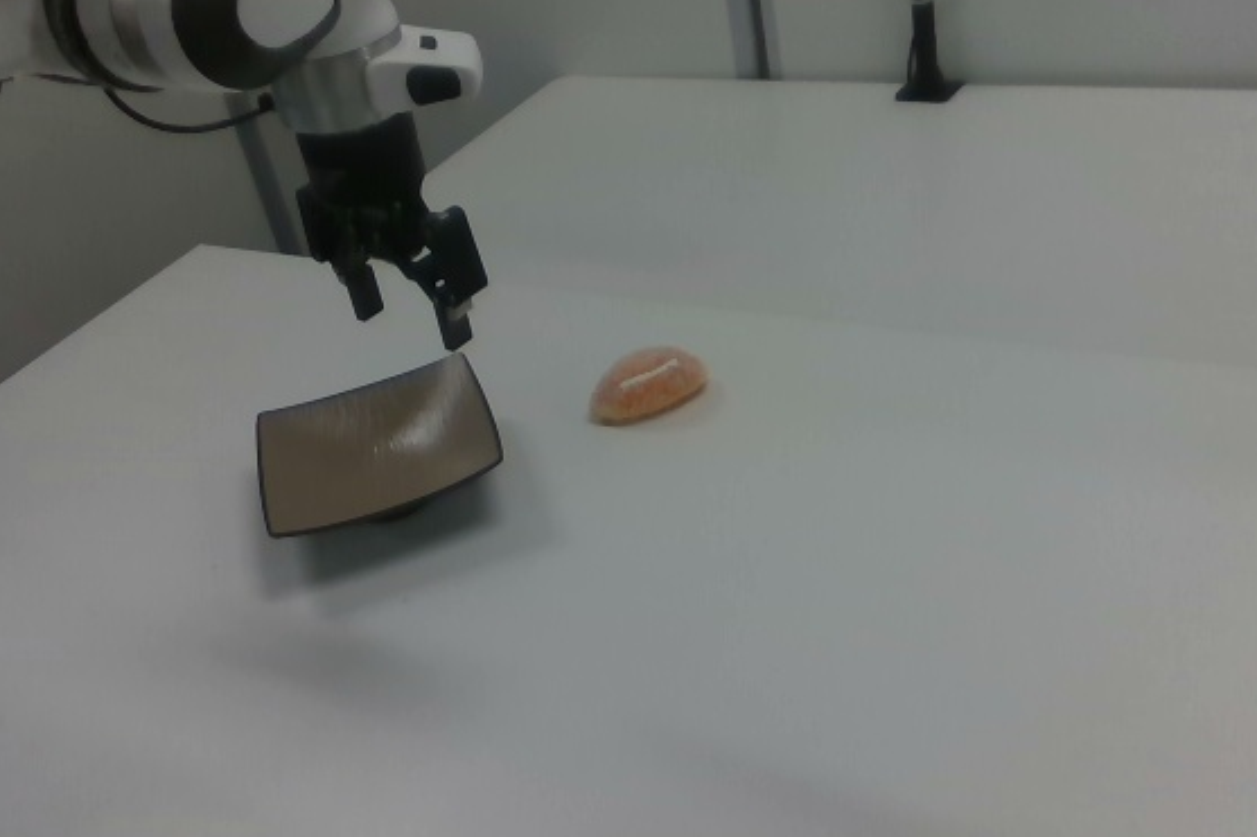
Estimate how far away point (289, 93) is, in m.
0.829
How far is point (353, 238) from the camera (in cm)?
91.6
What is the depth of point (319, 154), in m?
0.856
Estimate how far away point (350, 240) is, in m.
0.919
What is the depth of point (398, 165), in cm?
86.9
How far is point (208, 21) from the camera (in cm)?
71.1
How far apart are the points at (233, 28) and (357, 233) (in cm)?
21.8
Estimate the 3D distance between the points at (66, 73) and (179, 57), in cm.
9.8
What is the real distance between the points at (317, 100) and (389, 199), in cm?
8.0
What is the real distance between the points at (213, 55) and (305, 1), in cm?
6.2
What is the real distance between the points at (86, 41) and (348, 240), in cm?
22.4
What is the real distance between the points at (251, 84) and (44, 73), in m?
0.124
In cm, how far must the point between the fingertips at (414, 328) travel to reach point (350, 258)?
6.6
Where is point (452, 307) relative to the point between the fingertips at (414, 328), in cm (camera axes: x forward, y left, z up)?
-5.6, -3.5, 1.2
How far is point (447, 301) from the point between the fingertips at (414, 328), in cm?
7.0
